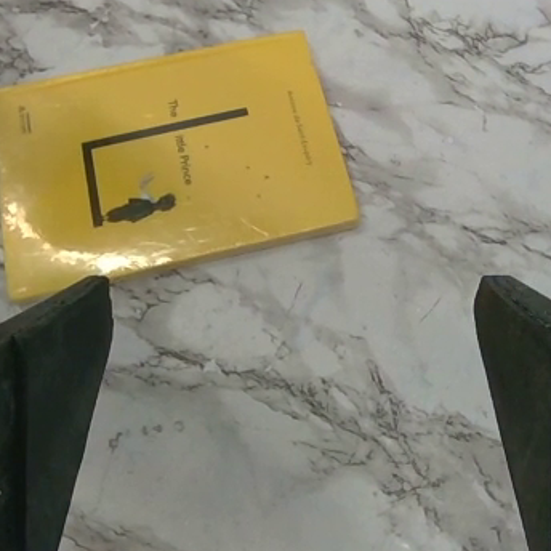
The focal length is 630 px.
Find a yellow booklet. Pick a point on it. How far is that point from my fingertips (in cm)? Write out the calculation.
Where the fingertips would meet: at (294, 287), depth ≈ 14.9 cm
Yellow booklet: at (165, 162), depth ≈ 40.3 cm
Forward = object depth − fingertip depth = 40.3 − 14.9 = 25.4 cm
Right of the fingertips ≈ -9.4 cm
Down from the fingertips ≈ -4.8 cm
Straight-line distance = √(forward² + right² + down²) = √(25.4² + (-9.4)² + (-4.8)²) = 27.5 cm
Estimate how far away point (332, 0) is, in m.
0.475
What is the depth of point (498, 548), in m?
0.342
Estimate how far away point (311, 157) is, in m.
0.409
